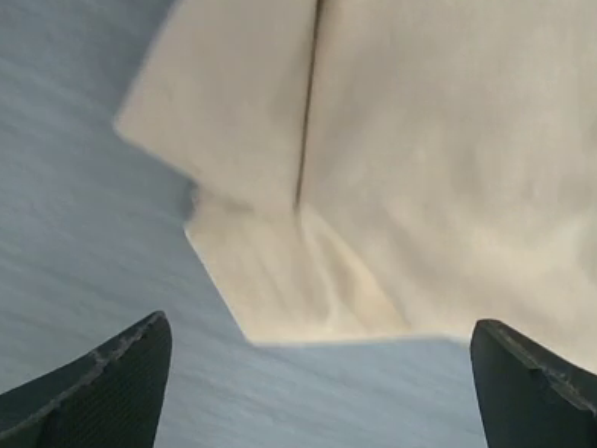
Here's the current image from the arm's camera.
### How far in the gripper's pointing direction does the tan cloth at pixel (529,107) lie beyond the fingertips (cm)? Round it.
roughly 11cm

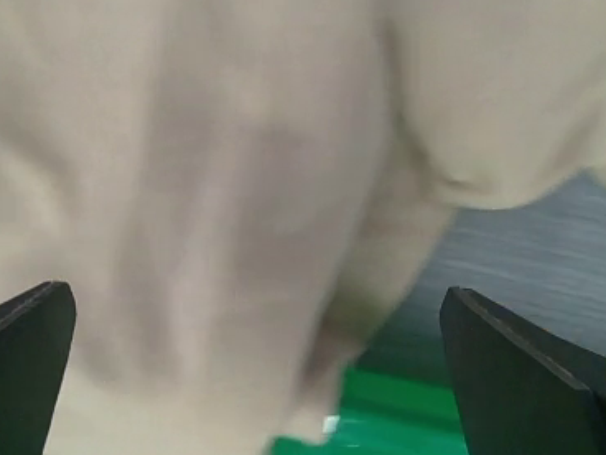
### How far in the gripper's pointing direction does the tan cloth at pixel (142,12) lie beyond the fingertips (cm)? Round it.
roughly 10cm

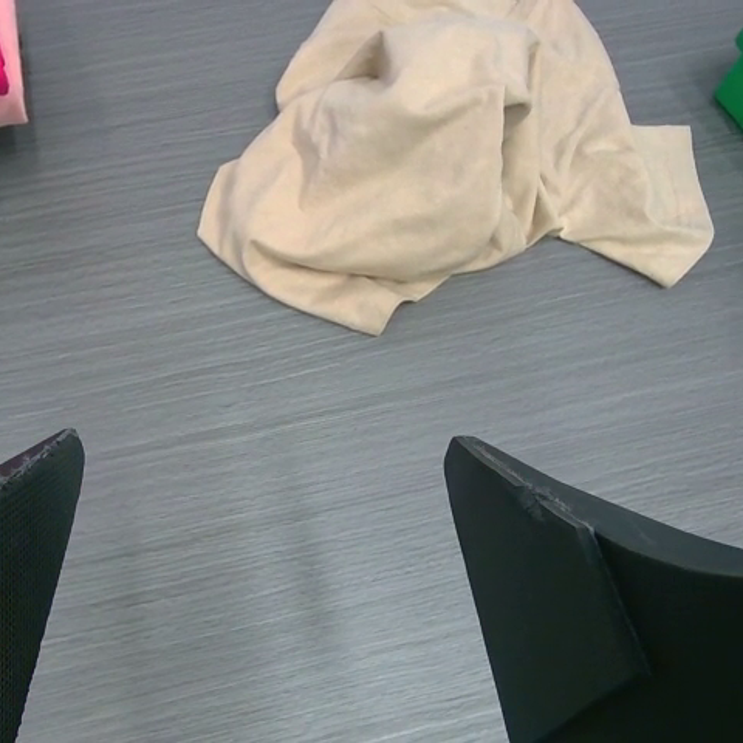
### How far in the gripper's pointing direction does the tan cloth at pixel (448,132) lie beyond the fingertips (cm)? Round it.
roughly 29cm

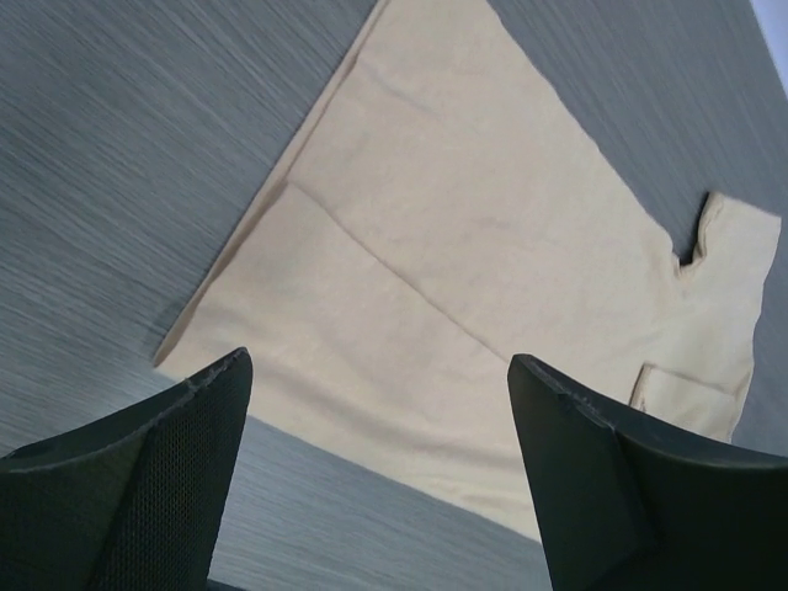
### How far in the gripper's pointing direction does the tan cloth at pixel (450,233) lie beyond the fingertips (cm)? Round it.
roughly 18cm

